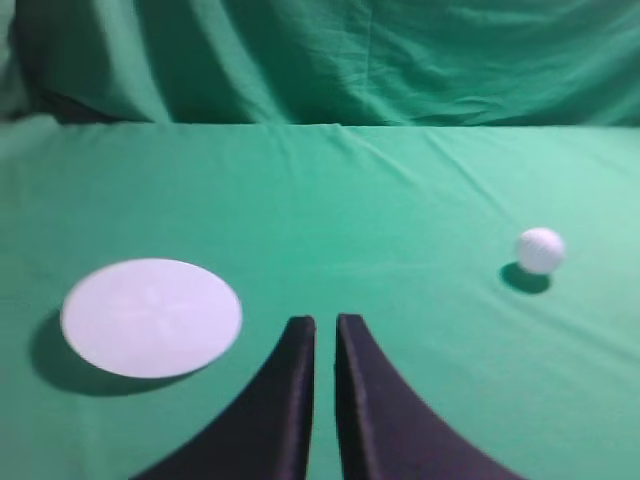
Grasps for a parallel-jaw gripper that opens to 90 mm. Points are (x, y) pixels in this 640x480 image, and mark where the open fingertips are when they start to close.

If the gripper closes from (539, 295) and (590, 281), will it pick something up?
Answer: No

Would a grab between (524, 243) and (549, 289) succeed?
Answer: Yes

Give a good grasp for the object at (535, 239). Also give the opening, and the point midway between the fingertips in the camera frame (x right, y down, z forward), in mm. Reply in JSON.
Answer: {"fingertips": [[490, 254], [578, 272]], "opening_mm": 73, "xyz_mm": [187, 36, 434]}

